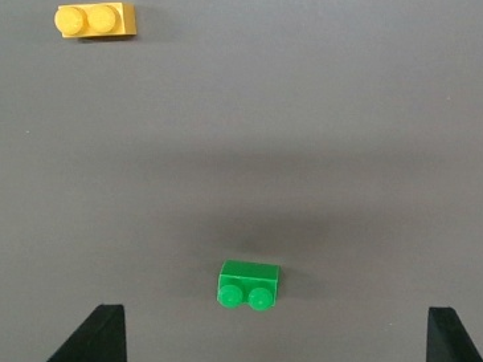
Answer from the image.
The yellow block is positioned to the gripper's left.
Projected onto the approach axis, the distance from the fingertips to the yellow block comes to 33.8 centimeters.
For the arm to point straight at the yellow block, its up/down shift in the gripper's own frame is 13.4 centimeters up.
